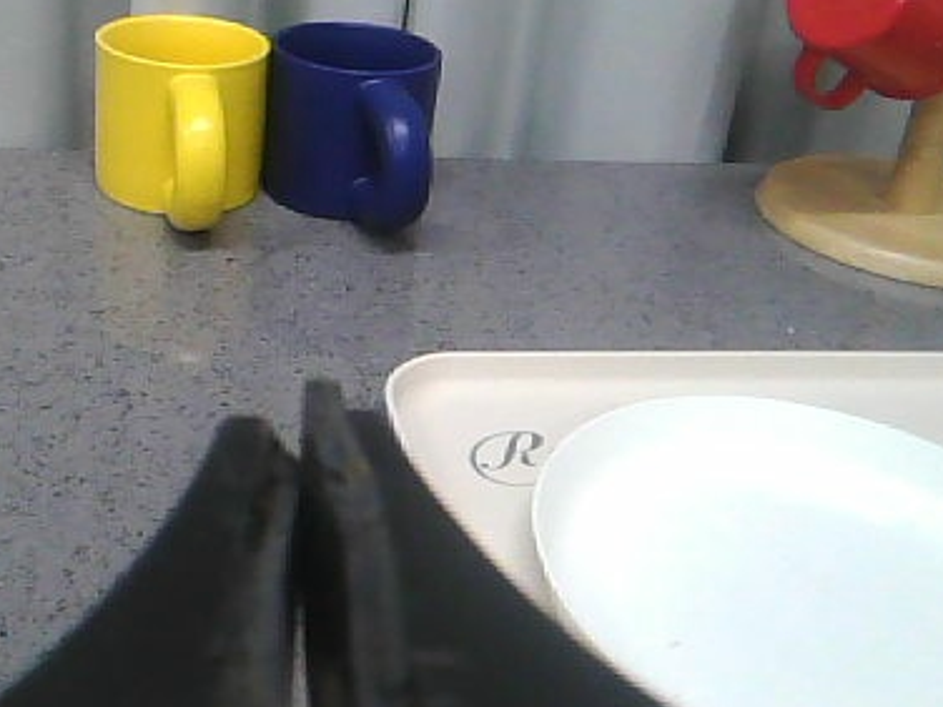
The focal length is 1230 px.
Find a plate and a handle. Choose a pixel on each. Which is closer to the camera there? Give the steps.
Plate: pixel (848, 597), depth ~ 38.9 cm
Handle: pixel (389, 196), depth ~ 58.0 cm
Depths: 38.9 < 58.0
Closer to the camera: plate
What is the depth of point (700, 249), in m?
0.624
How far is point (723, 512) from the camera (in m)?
0.425
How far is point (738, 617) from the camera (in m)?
0.378
